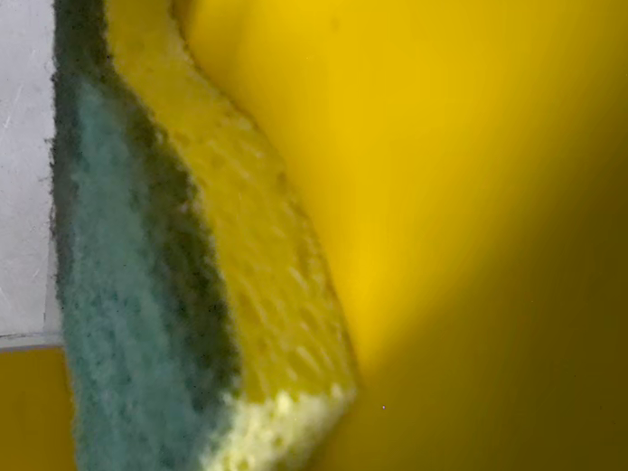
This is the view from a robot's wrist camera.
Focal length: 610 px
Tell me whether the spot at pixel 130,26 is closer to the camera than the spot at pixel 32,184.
Yep
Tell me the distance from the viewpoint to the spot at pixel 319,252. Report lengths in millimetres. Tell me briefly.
About 80mm.
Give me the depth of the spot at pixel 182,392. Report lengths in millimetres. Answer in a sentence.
The depth is 68mm.
